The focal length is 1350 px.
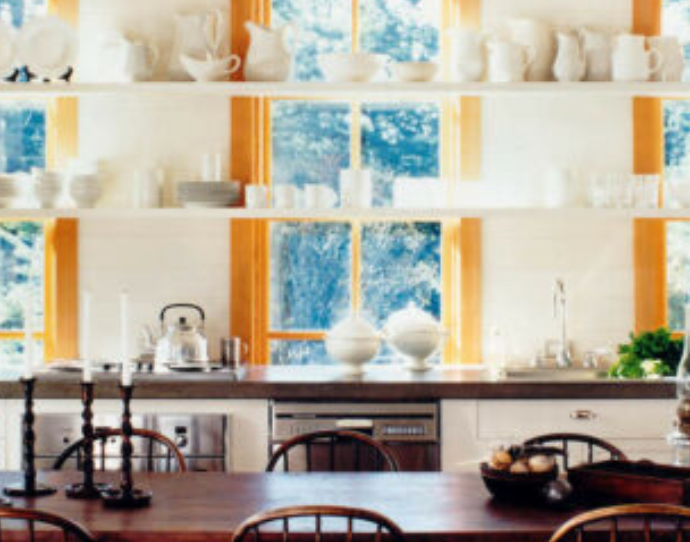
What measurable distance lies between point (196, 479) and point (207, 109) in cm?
230

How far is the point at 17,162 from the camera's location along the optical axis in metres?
5.97

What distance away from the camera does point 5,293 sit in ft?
19.5

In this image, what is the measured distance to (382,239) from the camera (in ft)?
19.5

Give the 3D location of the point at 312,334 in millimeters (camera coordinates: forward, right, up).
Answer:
(5904, -144, -280)

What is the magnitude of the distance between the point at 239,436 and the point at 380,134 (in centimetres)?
161

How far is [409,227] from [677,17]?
1.48 meters

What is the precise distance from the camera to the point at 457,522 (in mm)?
3293

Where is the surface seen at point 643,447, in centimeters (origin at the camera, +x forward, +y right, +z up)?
(509, 114, -67)

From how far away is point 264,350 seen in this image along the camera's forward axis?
231 inches

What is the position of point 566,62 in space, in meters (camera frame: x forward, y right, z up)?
(5.63, 0.91, 0.86)

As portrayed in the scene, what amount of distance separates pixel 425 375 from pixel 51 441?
1.49m

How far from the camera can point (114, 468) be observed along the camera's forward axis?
498cm

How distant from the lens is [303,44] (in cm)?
596

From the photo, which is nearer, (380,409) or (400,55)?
(380,409)

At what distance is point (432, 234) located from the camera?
5.96 metres

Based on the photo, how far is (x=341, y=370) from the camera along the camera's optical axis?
5509 mm

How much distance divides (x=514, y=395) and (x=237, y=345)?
1.23 m

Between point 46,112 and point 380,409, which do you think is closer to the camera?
point 380,409

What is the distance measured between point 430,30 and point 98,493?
3.01 m
